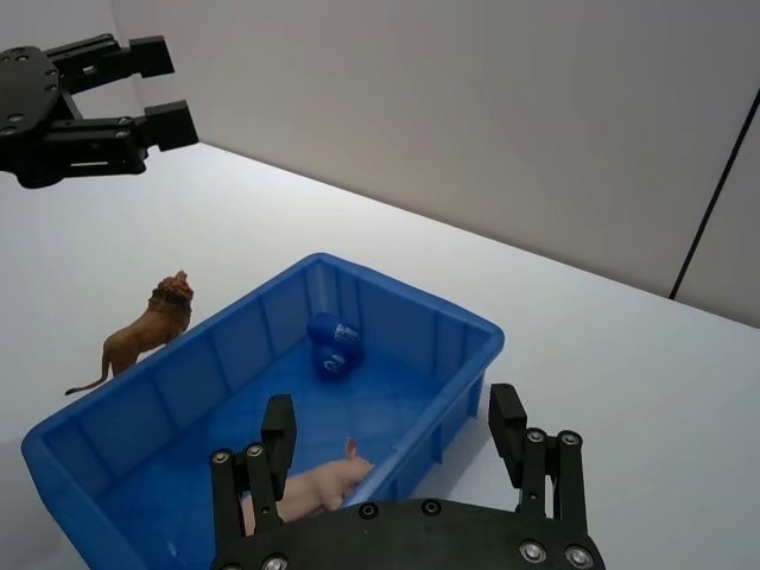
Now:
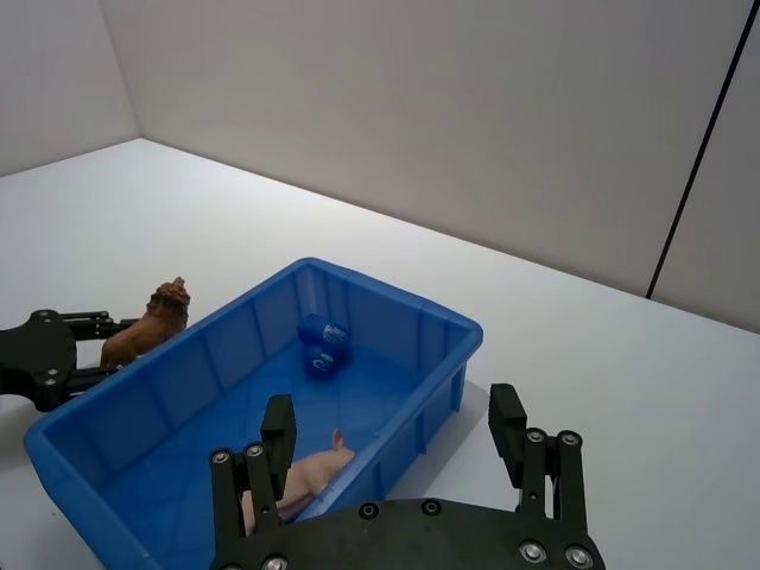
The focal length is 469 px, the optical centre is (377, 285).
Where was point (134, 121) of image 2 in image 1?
[139, 107]
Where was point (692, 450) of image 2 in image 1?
[724, 464]
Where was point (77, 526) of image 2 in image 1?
[76, 543]
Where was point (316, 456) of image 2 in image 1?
[328, 466]
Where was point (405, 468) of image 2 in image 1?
[421, 478]
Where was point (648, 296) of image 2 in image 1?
[672, 297]
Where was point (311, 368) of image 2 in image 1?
[322, 370]
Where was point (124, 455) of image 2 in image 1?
[126, 459]
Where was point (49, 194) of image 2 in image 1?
hidden
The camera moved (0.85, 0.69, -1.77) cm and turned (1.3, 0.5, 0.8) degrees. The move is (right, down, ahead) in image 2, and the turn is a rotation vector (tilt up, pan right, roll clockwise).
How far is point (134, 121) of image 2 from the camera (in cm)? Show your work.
In image 1: (139, 107)
Lens distortion: small
Without the rotation = (139, 107) rotated by (-1.3, -0.5, -0.8) degrees = (133, 122)
Disparity in x = 133 - 134 = -1 px, too small to triangulate
Estimated depth ≈ 94.1 cm
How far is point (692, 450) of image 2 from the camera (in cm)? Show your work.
In image 1: (724, 464)
Lens distortion: small
Without the rotation = (724, 464) rotated by (-1.3, -0.5, -0.8) degrees = (723, 470)
Disparity in x = 723 - 692 = 31 px
Pixels from centre = 723 - 377 = 346 px
Depth = (focal length × move right - pixels from centre × move ahead) / disparity = (469 × 0.85 - 346 × (-1.77)) / 31 = (398.65 - (-612.42)) / 31 = 1011.07 / 31 = 32.6 cm
